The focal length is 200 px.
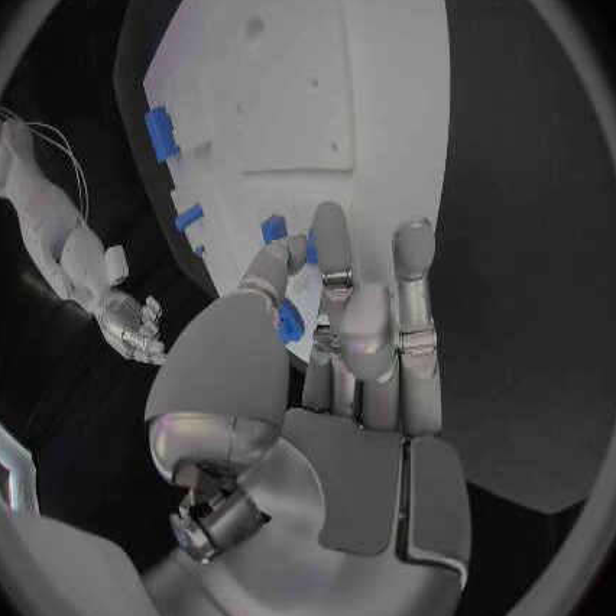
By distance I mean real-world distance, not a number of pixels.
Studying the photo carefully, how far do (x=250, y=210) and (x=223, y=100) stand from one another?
0.295 ft

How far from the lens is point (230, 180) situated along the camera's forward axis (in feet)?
0.588

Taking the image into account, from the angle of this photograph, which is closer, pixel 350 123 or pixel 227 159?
pixel 350 123

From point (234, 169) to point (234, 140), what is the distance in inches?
1.06

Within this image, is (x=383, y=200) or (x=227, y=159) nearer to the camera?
(x=383, y=200)

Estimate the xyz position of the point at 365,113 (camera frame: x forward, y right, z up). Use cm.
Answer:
(8.8, 3.3, 8.7)

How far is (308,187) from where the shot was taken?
13.5 cm

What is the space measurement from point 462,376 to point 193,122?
324 millimetres

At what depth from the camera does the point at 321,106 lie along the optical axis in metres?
0.093

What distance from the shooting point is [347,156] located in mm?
104

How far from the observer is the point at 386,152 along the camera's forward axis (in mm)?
95

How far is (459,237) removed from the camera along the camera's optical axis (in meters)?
0.097

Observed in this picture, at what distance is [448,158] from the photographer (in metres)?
0.077

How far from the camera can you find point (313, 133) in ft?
0.347

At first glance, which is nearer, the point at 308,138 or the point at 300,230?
the point at 308,138

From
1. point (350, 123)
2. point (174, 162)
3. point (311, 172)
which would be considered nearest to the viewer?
point (350, 123)

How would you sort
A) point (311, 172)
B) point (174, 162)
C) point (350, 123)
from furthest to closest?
1. point (174, 162)
2. point (311, 172)
3. point (350, 123)

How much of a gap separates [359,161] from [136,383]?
4.043 feet

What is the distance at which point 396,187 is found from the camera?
0.103m

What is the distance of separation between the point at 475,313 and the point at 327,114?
14.3 cm

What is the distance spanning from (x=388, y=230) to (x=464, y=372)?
0.408 ft

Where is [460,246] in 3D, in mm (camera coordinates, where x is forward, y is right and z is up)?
(99, 94, 29)

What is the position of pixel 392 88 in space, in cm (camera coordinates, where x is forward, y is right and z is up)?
(7.3, 4.6, 9.1)
